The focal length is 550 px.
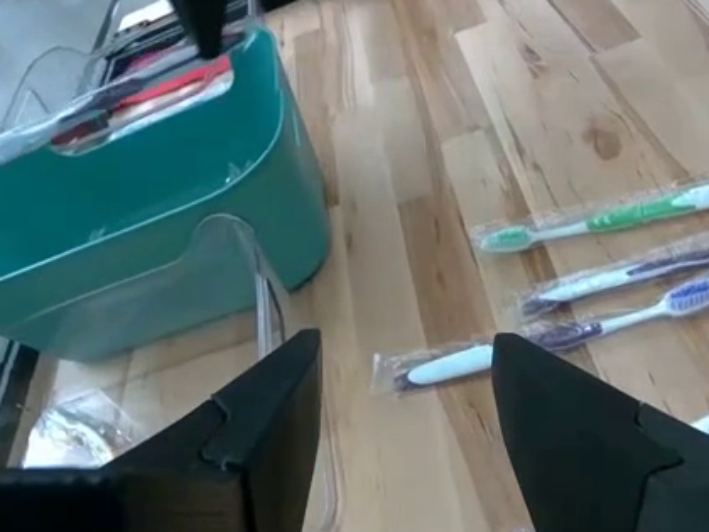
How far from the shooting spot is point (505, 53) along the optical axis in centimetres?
48.0

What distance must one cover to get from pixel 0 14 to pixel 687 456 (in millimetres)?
5625

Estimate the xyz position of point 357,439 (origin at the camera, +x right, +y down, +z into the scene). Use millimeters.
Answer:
(2, 100, 313)

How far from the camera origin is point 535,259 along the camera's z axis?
1.125 ft

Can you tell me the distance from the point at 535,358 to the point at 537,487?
0.067 ft

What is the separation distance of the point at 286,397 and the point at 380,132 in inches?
16.73

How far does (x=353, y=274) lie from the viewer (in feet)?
1.278

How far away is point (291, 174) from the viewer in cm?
33.7

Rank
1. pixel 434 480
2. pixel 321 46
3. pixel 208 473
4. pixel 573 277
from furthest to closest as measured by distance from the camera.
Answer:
pixel 321 46
pixel 573 277
pixel 434 480
pixel 208 473

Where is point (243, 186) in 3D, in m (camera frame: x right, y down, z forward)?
(-0.061, -0.044, 0.306)

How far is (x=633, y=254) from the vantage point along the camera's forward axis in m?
0.321

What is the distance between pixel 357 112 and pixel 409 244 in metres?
0.177

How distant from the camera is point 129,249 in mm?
319

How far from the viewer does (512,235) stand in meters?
0.357

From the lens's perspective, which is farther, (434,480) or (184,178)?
(184,178)

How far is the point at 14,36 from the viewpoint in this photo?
3.975 meters

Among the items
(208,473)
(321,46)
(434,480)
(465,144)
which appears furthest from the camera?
(321,46)

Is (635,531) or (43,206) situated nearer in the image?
(635,531)

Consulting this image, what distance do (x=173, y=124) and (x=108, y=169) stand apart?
0.077 m

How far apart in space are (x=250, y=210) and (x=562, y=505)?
0.268 metres

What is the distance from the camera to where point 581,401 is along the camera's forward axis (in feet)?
0.246

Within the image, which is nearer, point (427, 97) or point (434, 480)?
point (434, 480)

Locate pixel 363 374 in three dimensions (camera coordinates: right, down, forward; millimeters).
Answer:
(6, 67, 338)
